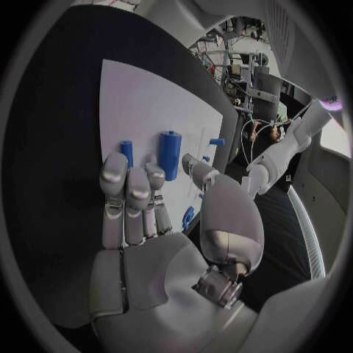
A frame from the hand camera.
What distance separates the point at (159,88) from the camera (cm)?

11.9 cm

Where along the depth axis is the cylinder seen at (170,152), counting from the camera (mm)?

145 mm

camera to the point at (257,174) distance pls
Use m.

0.313 m

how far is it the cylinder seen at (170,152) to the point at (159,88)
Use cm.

7.8 cm

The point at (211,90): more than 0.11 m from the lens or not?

yes

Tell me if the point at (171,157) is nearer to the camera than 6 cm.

no

